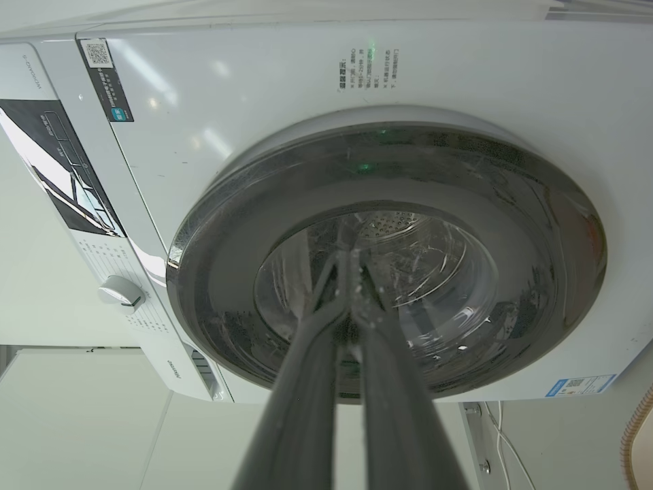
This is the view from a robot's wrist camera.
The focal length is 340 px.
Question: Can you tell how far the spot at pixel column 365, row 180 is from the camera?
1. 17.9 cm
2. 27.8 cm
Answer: 2

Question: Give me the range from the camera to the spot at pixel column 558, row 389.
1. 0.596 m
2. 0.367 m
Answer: 1

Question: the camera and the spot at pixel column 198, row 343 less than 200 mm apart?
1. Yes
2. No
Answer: 2

